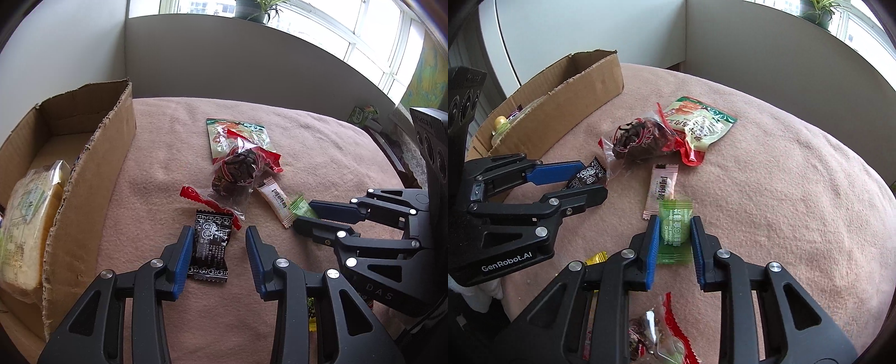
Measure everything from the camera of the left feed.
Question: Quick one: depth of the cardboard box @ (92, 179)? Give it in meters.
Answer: 0.085m

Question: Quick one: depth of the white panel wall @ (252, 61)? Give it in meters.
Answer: 0.523m

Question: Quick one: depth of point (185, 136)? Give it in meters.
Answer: 0.190m

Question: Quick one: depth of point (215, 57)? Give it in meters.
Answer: 0.506m

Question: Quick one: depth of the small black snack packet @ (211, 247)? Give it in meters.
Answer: 0.112m

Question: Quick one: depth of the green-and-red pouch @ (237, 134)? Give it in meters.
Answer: 0.156m

